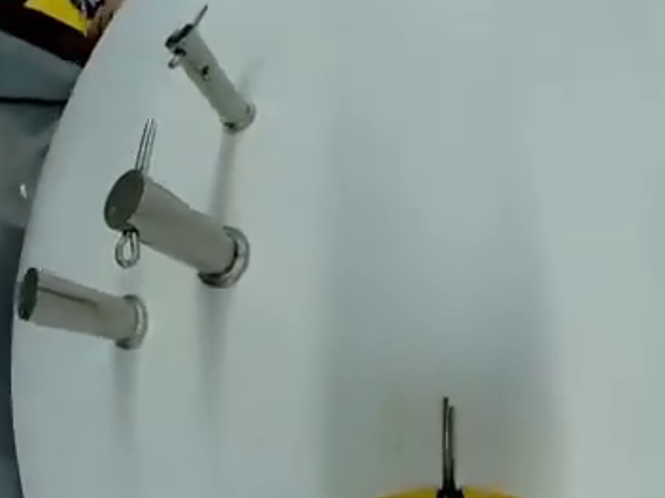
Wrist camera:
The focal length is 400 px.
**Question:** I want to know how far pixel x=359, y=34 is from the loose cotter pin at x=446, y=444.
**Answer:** 7.9 inches

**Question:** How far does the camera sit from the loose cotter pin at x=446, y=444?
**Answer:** 4.7 inches

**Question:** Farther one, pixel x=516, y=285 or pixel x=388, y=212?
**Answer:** pixel x=388, y=212

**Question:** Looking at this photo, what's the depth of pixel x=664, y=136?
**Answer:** 5.3 inches

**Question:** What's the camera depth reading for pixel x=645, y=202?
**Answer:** 5.0 inches

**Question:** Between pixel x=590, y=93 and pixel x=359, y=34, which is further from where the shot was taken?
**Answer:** pixel x=359, y=34

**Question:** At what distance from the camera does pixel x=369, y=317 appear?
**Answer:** 5.7 inches

